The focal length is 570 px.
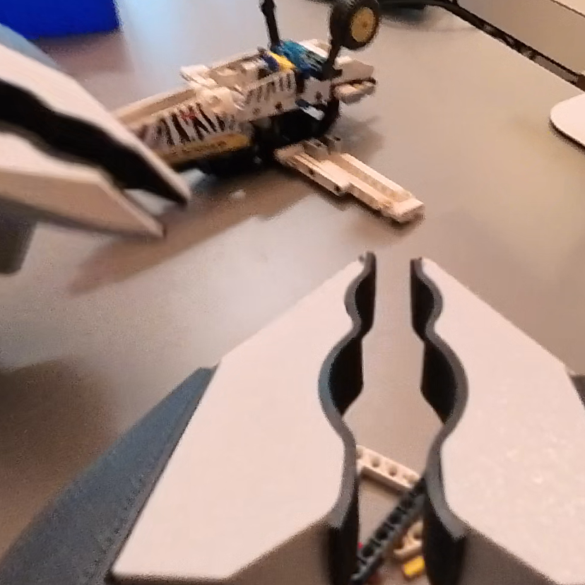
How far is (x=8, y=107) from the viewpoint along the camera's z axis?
222mm

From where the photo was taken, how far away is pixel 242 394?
3.63 inches

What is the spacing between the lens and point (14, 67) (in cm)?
22.4

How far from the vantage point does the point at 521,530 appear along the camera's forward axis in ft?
0.209

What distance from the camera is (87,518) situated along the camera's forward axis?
0.247 feet

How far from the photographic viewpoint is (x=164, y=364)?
11.24 inches

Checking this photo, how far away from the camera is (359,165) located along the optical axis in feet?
1.212

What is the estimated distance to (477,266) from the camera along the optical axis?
0.310 meters

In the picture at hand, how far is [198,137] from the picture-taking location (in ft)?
1.126
